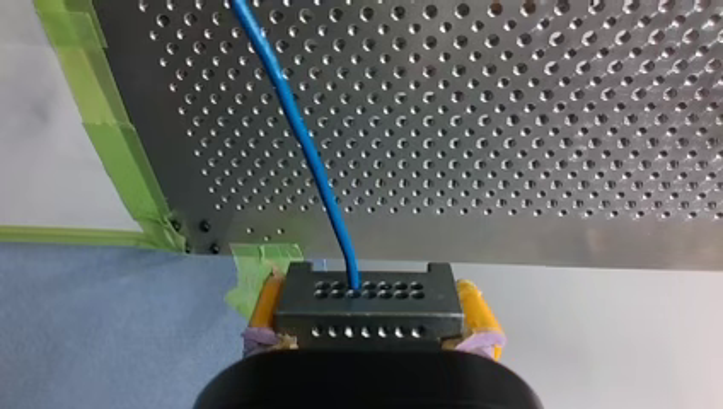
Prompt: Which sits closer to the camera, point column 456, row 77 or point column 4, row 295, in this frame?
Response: That would be point column 456, row 77.

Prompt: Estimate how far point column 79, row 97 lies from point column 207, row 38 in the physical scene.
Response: Just about 0.128 m.

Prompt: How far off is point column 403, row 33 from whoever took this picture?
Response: 0.338 m, roughly.

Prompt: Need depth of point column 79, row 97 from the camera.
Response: Around 0.404 m.

